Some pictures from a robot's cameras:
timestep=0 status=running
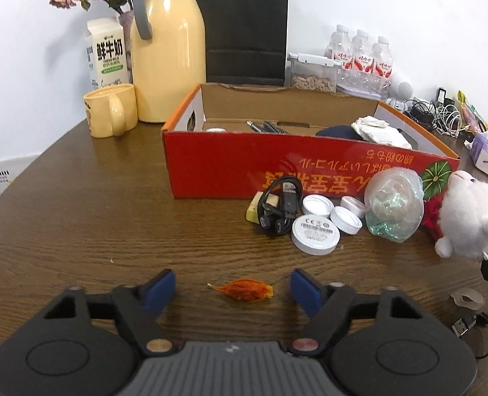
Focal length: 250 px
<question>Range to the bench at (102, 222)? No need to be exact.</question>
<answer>about 21 cm</answer>
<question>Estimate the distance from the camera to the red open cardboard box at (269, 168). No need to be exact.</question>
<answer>about 22 cm</answer>
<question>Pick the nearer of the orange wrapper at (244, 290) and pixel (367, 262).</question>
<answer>the orange wrapper at (244, 290)</answer>
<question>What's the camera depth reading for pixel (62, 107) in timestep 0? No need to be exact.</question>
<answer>about 61 cm</answer>
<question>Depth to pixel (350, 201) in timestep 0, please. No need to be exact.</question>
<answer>about 23 cm</answer>
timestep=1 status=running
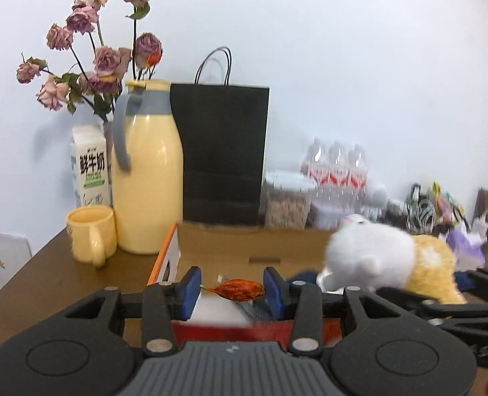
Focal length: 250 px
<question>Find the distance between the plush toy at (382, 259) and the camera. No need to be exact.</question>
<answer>about 14 cm</answer>
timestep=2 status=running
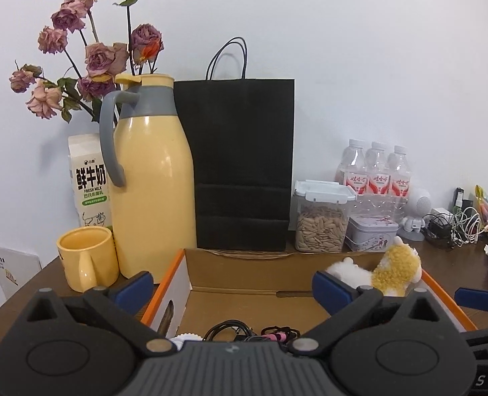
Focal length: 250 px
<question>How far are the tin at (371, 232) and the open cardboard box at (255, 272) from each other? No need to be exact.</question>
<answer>about 28 cm</answer>
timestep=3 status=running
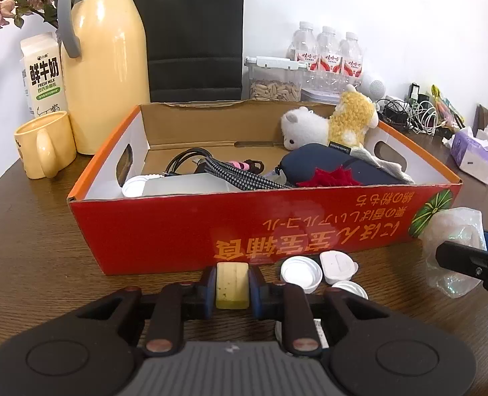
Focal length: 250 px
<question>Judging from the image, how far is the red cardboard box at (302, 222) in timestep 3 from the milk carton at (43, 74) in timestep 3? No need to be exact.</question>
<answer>about 49 cm</answer>
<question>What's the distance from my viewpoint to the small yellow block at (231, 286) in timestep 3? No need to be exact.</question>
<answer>about 13 cm</answer>
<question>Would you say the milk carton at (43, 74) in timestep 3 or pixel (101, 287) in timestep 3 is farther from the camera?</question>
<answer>the milk carton at (43, 74) in timestep 3</answer>
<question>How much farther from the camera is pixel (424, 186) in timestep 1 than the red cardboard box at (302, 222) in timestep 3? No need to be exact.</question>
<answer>58 cm</answer>
